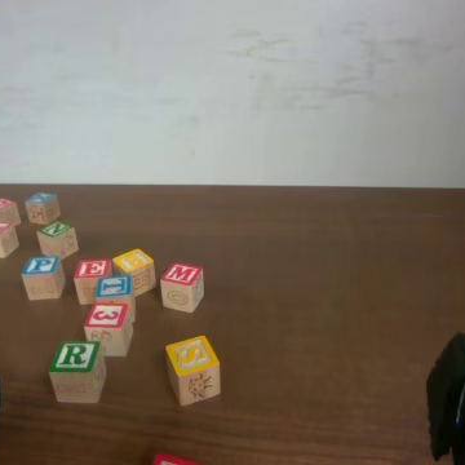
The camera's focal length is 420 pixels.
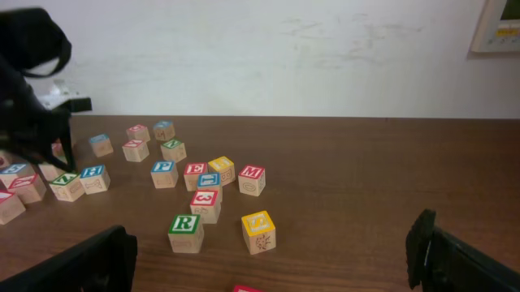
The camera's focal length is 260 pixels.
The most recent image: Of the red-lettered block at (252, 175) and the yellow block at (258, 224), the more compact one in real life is the yellow block.
